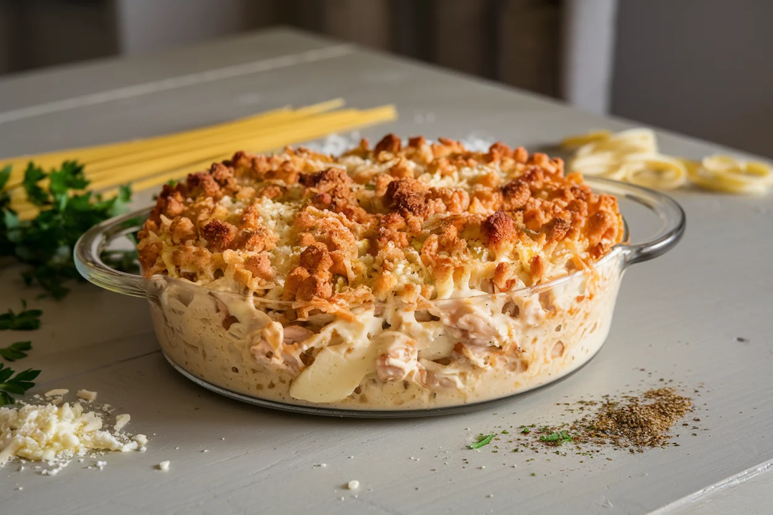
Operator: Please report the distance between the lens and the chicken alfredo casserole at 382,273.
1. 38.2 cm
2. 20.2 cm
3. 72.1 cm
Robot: 3
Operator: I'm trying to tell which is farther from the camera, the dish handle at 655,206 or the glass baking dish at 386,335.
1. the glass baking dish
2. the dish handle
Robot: 2
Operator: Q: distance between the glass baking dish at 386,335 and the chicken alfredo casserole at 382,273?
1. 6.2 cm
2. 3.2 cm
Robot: 2
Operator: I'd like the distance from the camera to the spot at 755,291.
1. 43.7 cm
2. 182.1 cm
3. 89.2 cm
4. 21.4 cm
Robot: 3
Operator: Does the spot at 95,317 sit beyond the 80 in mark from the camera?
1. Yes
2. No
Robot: 2
